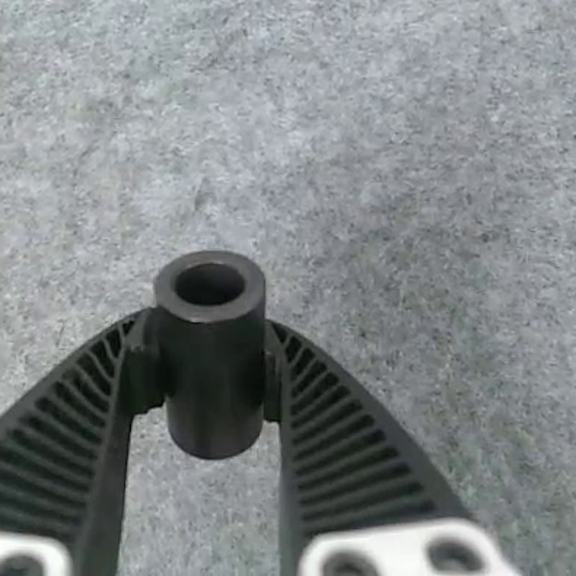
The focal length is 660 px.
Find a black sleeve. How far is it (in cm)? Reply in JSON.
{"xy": [210, 387], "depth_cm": 12.0}
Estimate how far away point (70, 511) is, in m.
0.084
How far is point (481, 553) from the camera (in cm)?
7.4
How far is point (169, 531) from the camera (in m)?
0.217
